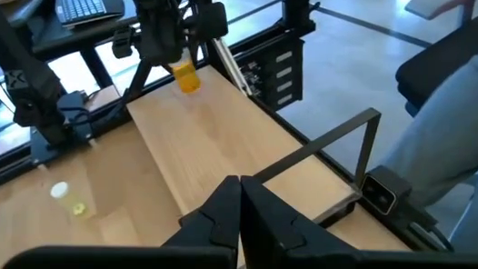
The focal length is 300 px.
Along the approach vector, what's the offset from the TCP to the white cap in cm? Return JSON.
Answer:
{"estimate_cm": 29.4}
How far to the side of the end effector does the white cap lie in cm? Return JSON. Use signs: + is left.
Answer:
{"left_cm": 24.4}
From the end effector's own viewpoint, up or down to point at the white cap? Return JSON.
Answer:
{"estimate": "down"}
